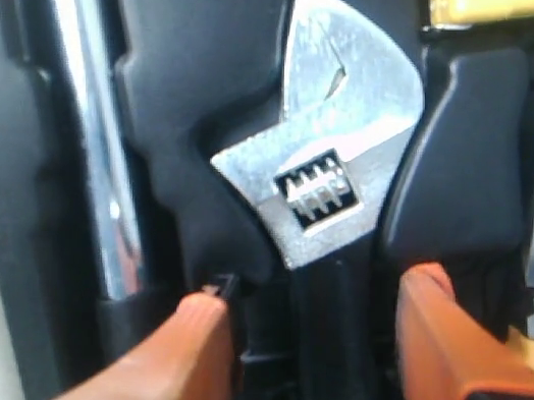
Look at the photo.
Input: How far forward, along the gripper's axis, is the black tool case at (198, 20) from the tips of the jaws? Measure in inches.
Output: ~0.4 inches
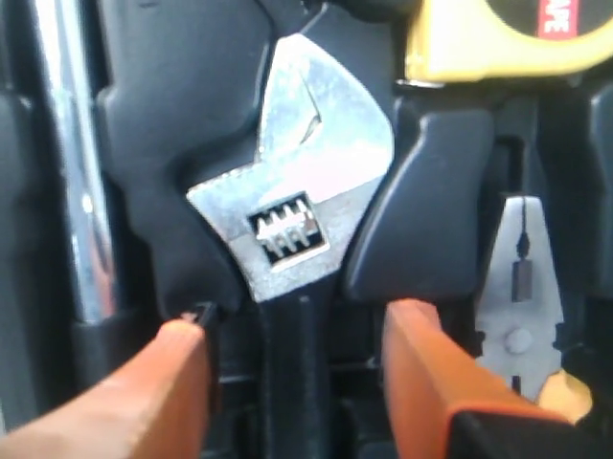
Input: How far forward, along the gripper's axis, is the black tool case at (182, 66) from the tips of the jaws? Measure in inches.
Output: ~0.2 inches
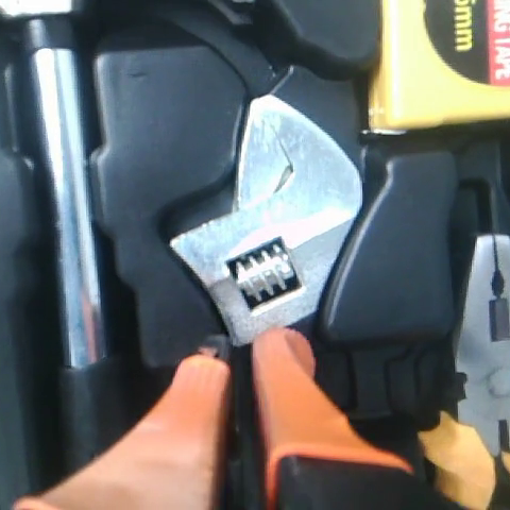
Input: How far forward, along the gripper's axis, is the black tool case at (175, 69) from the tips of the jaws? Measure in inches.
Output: ~1.3 inches
